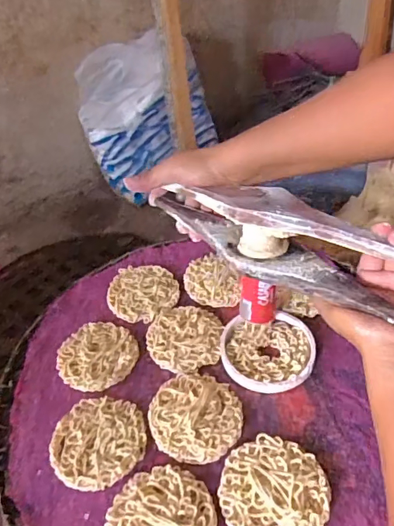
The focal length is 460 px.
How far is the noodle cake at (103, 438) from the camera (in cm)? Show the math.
Endpoints: (49, 444), (146, 443)
Real size ≈ 7.9 cm
Size in the image = √((146 - 49)² + (444 - 443)²) = 97 px
Distance from the camera = focal length × real size / size in the image = 460 × 7.9 / 97 = 37.5 cm
